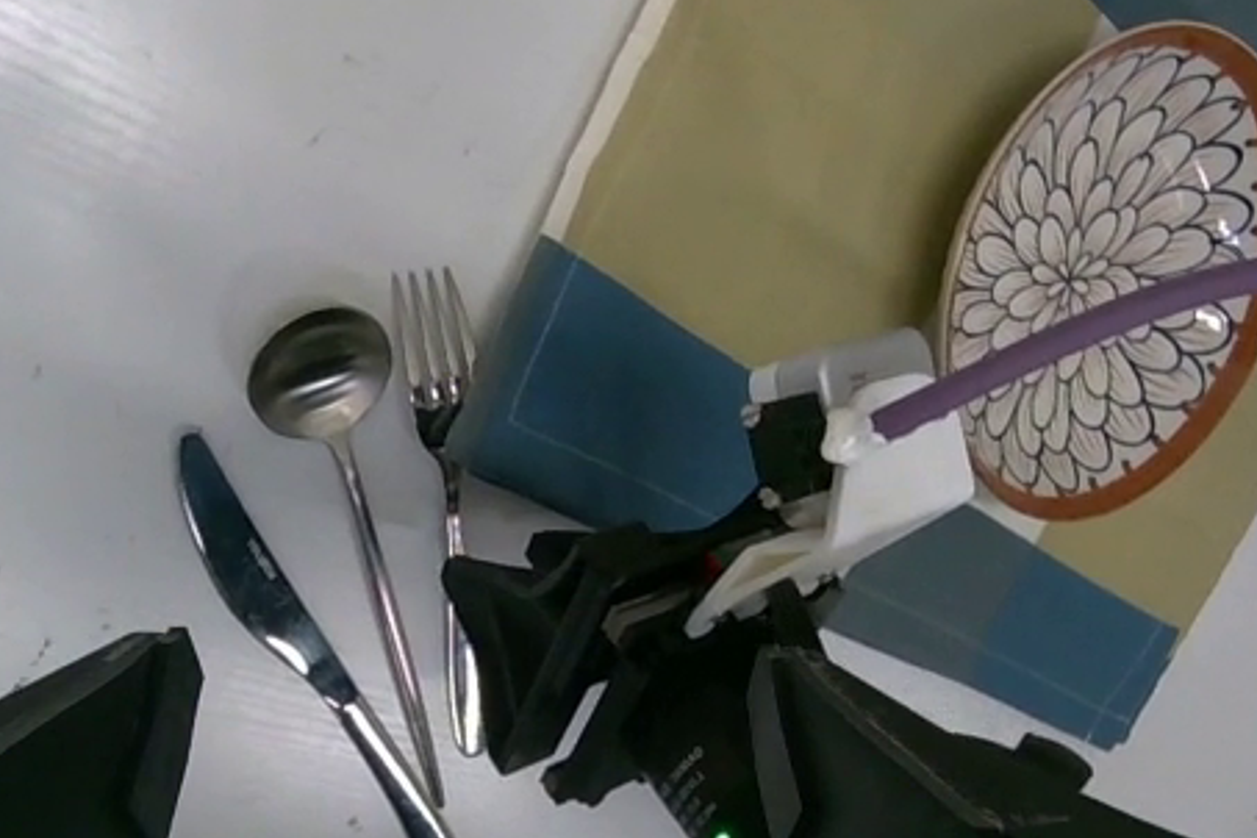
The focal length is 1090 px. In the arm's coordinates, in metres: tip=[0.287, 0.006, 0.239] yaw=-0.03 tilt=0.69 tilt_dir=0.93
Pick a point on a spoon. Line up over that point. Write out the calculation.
Spoon: at (323, 367)
Where the gripper would land: (188, 382)
Gap right in the picture ≈ 0.038 m
Gap up in the picture ≈ 0.005 m
Picture right, in the arm's axes = (cos(yaw), sin(yaw)) = (cos(-0.03), sin(-0.03)) = (1.000, -0.030)
Picture up, in the arm's axes = (-sin(yaw), cos(yaw)) = (0.030, 1.000)
Move = gap right · picture right + gap up · picture up = 0.038 · (1.000, -0.030) + 0.005 · (0.030, 1.000) = (0.038, 0.004) m
Target = tip + move = (0.287, 0.006) + (0.038, 0.004) = (0.325, 0.010) m
Distance to move = √(0.038² + 0.004²) = 0.038 m
Lined up before the move (within 0.02 m)? 0.038 ≥ 0.02, so no
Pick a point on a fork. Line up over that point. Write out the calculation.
Fork: at (434, 331)
Where the gripper would land: (188, 382)
Gap right in the picture ≈ 0.082 m
Gap up in the picture ≈ 0.011 m
Picture right, in the arm's axes = (cos(yaw), sin(yaw)) = (cos(-0.03), sin(-0.03)) = (1.000, -0.030)
Picture up, in the arm's axes = (-sin(yaw), cos(yaw)) = (0.030, 1.000)
Move = gap right · picture right + gap up · picture up = 0.082 · (1.000, -0.030) + 0.011 · (0.030, 1.000) = (0.082, 0.009) m
Target = tip + move = (0.287, 0.006) + (0.082, 0.009) = (0.369, 0.015) m
Distance to move = √(0.082² + 0.009²) = 0.082 m
Lined up before the move (within 0.02 m)? 0.082 ≥ 0.02, so no
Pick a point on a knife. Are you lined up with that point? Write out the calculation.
Knife: at (248, 575)
Where the gripper would land: (188, 382)
Gap right in the picture ≈ 0.014 m
Gap up in the picture ≈ -0.068 m
Picture right, in the arm's axes = (cos(yaw), sin(yaw)) = (cos(-0.03), sin(-0.03)) = (1.000, -0.030)
Picture up, in the arm's axes = (-sin(yaw), cos(yaw)) = (0.030, 1.000)
Move = gap right · picture right + gap up · picture up = 0.014 · (1.000, -0.030) + (-0.068) · (0.030, 1.000) = (0.012, -0.068) m
Target = tip + move = (0.287, 0.006) + (0.012, -0.068) = (0.299, -0.062) m
Distance to move = √(0.012² + (-0.068)²) = 0.069 m
Lined up (within 0.02 m)? 0.069 ≥ 0.02, so no
